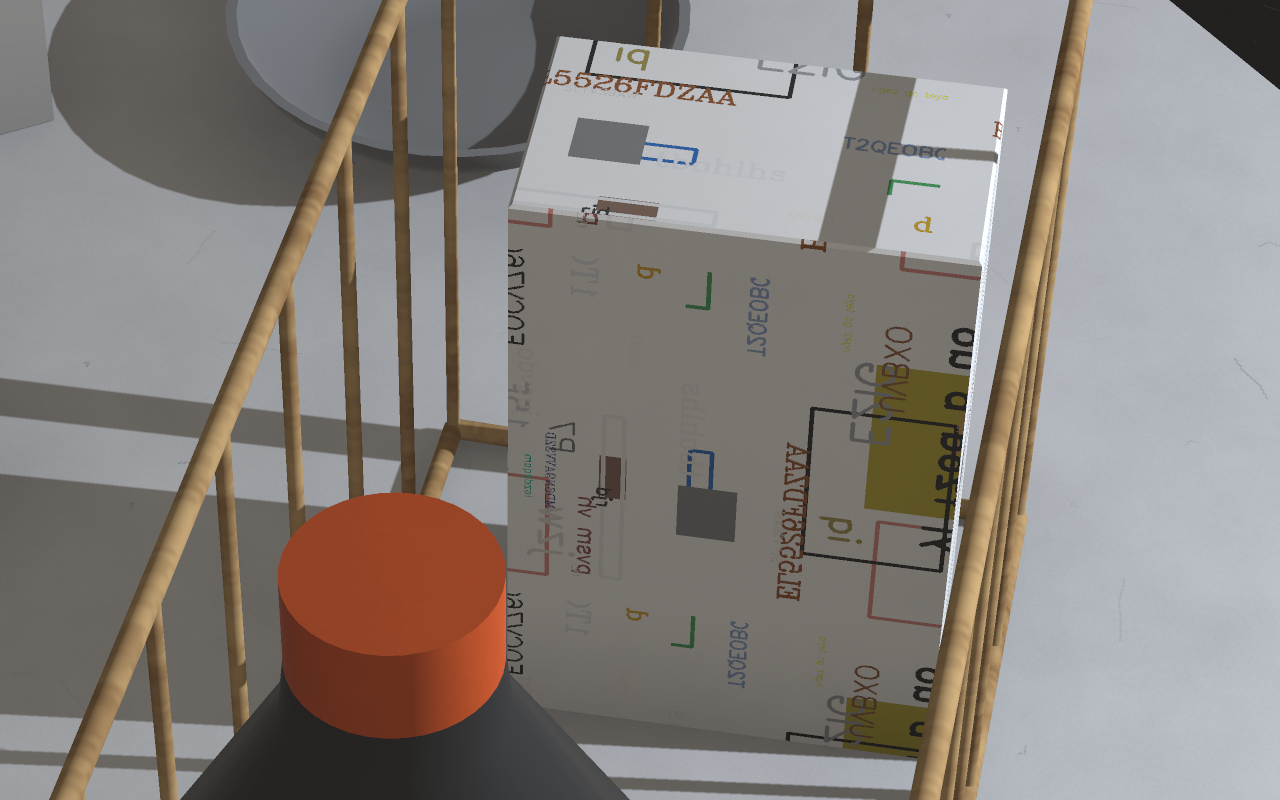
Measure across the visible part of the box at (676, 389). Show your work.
Real size ≈ 10.0 cm
Edge pixels: (508, 371), (969, 423)
Apparent size = √((969 − 508)² + (423 − 371)²) = 464 px
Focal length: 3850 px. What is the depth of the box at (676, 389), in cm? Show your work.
Distance from the camera = focal length × real size ÷ apparent size = 3850 × 10.0 ÷ 464 = 83.0 cm
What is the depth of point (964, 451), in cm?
87.6
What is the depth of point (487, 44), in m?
1.08
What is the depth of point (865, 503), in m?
0.84
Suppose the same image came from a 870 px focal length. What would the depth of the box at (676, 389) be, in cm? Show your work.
Distance from the camera = focal length × real size ÷ apparent size = 870 × 10.0 ÷ 464 = 18.8 cm
